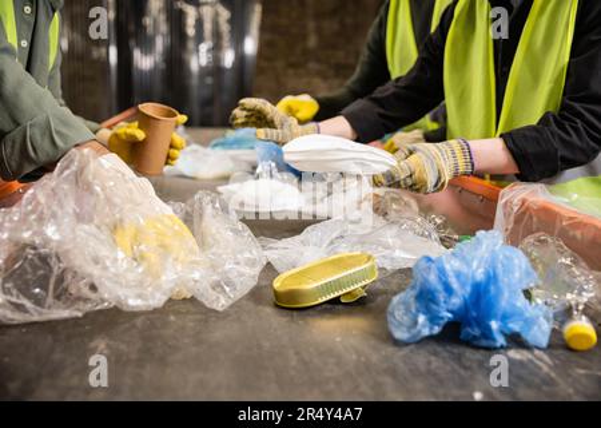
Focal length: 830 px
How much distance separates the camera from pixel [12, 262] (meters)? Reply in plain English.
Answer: Pixel [12, 262] sits 0.982 meters from the camera.
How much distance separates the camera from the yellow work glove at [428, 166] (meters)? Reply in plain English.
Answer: The yellow work glove at [428, 166] sits 1.256 meters from the camera.
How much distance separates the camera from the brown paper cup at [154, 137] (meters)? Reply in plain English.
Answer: The brown paper cup at [154, 137] sits 1.377 meters from the camera.
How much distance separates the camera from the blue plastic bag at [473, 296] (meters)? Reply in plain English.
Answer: The blue plastic bag at [473, 296] sits 0.947 meters from the camera.
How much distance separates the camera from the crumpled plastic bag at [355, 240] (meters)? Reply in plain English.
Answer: The crumpled plastic bag at [355, 240] sits 1.197 meters from the camera.
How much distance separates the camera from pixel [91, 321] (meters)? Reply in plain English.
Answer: Pixel [91, 321] sits 0.972 meters from the camera.
